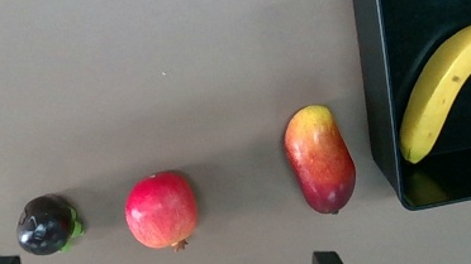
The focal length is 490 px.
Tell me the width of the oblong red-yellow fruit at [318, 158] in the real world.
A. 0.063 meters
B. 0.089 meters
A
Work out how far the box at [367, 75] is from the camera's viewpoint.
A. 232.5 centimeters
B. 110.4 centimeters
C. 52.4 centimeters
C
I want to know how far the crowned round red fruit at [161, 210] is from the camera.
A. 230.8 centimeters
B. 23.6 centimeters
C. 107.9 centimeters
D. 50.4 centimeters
D
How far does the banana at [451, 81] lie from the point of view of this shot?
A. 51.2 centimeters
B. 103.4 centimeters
A
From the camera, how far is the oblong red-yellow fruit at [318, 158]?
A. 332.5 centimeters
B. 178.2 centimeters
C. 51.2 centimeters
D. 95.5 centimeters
C
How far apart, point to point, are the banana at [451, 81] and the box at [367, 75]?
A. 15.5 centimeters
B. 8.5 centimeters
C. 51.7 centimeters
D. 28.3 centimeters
B
